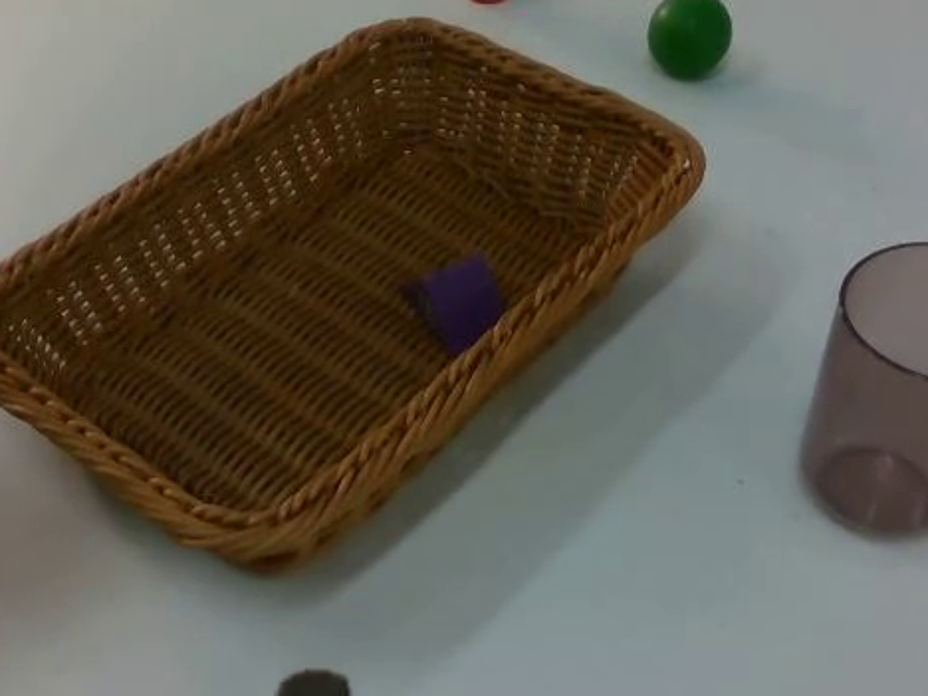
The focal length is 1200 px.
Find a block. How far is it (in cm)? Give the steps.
Pixel: (461, 298)
Endpoints: (427, 323), (495, 282)
Span in the image = √((495 - 427)² + (323 - 282)²) = 79 px
Actual span ≈ 3.4 cm
Depth = focal length · actual span / span in the image = 1200 · 3.4 / 79 = 51.6 cm
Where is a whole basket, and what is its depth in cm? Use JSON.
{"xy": [121, 457], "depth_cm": 42.9}
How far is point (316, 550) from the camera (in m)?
0.470
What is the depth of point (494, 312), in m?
0.523
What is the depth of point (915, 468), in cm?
42.4
